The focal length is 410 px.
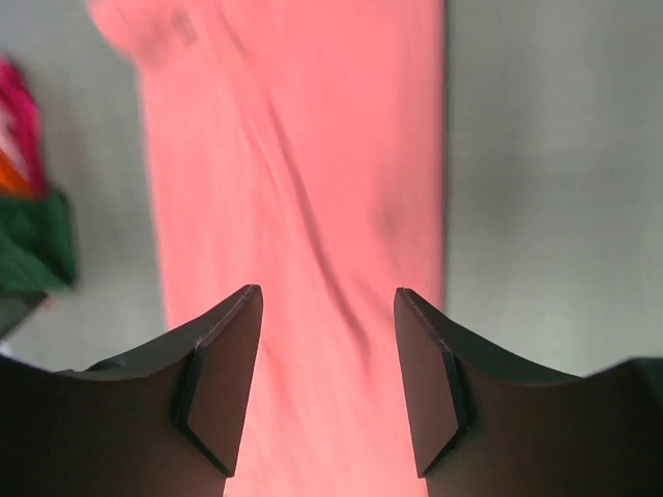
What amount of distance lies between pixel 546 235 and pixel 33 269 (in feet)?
1.551

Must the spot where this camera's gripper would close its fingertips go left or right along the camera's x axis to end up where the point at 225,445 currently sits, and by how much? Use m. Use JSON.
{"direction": "left", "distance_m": 0.024}

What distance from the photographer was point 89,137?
37.6 cm

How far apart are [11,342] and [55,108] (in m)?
0.414

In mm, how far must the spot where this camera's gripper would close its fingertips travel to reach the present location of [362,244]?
94

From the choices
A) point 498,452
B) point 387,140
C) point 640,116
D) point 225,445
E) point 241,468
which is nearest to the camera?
point 498,452

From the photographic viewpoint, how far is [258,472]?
1.112ft

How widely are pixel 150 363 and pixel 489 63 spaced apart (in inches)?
7.24

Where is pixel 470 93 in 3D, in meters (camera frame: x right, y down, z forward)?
(0.065, -0.073, 0.190)

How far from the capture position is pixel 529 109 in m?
0.178

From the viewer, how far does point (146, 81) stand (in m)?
0.315

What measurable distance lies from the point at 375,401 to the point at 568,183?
0.550 ft

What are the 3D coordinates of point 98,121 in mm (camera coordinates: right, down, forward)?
(-211, -114, 363)

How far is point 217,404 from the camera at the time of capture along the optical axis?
0.091 m

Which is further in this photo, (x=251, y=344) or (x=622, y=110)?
(x=622, y=110)

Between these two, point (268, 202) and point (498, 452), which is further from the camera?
point (268, 202)

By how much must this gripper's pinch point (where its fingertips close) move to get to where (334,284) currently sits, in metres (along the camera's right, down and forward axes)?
(0.003, 0.005, 0.107)

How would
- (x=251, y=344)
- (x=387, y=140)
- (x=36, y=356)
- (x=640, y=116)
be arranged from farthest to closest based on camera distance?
(x=36, y=356) → (x=387, y=140) → (x=640, y=116) → (x=251, y=344)

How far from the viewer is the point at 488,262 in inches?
7.94

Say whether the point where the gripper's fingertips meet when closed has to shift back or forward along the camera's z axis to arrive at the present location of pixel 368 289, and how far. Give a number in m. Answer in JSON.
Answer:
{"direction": "forward", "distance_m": 0.093}

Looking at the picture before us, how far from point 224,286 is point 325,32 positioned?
19.2 cm

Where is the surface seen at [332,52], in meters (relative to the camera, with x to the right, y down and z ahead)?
(-0.001, -0.109, 0.224)

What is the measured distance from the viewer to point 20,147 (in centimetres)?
40.8

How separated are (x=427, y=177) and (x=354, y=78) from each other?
6.8cm

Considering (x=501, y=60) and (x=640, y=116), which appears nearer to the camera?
(x=640, y=116)

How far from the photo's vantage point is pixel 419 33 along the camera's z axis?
19.7 centimetres

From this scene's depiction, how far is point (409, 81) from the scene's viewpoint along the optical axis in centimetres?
20.4
